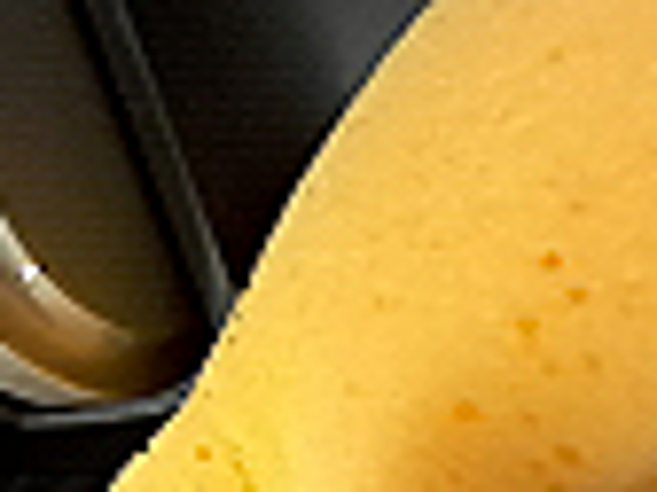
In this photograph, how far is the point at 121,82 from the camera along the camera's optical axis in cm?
16.2

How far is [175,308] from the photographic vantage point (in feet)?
0.551

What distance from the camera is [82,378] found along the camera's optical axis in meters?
0.148

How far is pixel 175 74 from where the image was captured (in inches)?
6.48

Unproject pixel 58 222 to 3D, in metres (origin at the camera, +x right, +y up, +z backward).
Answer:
(-0.058, 0.005, -0.143)

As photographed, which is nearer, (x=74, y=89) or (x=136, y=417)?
(x=74, y=89)

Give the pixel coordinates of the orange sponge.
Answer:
[567, 316]

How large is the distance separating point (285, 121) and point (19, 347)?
87 millimetres

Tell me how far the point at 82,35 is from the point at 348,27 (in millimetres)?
64

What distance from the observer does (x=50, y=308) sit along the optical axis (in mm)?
139

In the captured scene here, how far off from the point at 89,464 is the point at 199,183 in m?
0.139

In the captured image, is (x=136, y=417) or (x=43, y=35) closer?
(x=43, y=35)

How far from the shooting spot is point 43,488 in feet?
0.786

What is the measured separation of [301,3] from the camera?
176 mm

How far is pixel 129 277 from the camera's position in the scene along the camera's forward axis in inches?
6.16

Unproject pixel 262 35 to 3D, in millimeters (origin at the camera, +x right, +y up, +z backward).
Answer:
(-17, 54, -177)

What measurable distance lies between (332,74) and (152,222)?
0.059 metres

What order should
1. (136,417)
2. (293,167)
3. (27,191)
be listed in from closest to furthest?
(27,191), (293,167), (136,417)
